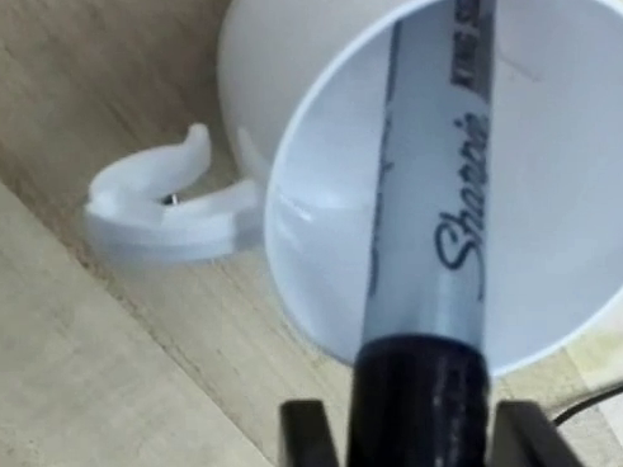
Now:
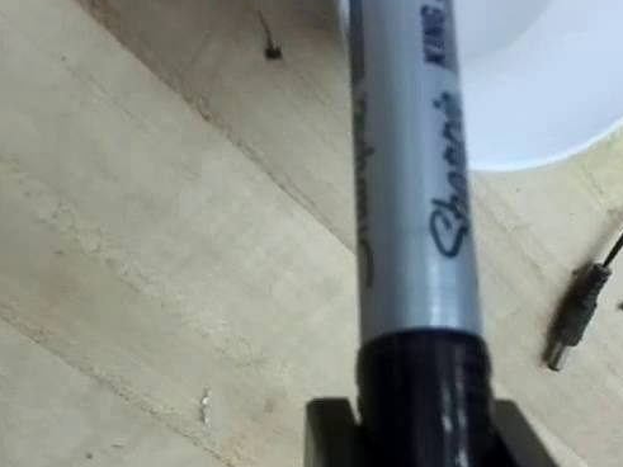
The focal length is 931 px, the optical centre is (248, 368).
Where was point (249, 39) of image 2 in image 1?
hidden
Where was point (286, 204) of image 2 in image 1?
[166, 366]
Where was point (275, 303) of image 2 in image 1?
[141, 466]
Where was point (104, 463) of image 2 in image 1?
out of view
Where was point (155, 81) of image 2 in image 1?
[30, 218]
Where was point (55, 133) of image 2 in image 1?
out of view
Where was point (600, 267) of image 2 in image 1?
out of view
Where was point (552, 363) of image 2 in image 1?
out of view
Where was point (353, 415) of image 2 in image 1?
on the gripper
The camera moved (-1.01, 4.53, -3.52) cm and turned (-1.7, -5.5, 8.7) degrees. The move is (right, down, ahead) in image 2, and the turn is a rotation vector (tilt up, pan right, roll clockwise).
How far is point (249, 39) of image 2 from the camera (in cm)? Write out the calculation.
Same point in image 1: hidden, so can't triangulate
Depth ≈ 26.5 cm
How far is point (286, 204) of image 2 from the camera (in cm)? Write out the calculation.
Same point in image 1: (166, 366)
Lens distortion: small
Corrected for the turn = (166, 366) rotated by (1.7, 5.5, -8.7) degrees = (254, 344)
Shift in y = 344 - 204 = 140 px
Pixels from centre = 344 - 368 = -24 px
Depth = (focal length × move down - pixels from centre × move ahead) / shift = (931 × 4.53 - (-24) × (-3.52)) / 140 = (4217.43 - 84.48) / 140 = 4132.95 / 140 = 29.5 cm
